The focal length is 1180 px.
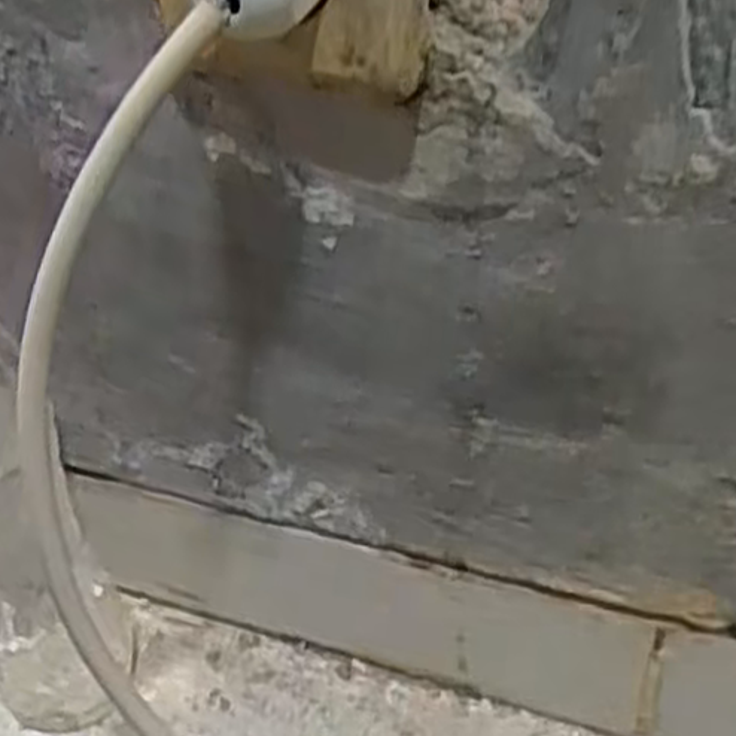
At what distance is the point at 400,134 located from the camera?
13.59 inches

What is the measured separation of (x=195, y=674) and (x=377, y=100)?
33.7cm

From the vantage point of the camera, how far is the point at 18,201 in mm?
425

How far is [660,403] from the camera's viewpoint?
38.9 centimetres

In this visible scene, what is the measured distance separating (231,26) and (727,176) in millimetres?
137

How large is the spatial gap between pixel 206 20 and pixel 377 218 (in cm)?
9.5

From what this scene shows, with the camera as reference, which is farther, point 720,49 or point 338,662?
point 338,662

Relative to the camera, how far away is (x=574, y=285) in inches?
14.35

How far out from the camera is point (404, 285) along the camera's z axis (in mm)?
386

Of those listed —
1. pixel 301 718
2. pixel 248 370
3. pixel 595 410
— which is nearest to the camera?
pixel 595 410

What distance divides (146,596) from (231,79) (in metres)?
0.323

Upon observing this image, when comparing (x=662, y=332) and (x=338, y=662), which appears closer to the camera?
(x=662, y=332)

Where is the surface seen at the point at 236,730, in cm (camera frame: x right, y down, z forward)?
(-6.1, 16.8, 54.6)

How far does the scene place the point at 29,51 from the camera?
0.377 meters

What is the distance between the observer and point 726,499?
408mm

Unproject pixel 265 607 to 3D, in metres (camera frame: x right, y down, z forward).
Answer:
(-0.049, 0.114, 0.564)

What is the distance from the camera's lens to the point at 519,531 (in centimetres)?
45.7

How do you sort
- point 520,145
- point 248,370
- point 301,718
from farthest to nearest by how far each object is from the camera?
point 301,718 > point 248,370 > point 520,145

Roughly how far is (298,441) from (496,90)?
18.3 centimetres

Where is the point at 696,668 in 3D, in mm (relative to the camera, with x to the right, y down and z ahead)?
(130, 120, 483)

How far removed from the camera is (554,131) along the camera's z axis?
0.329m

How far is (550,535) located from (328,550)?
0.107 metres
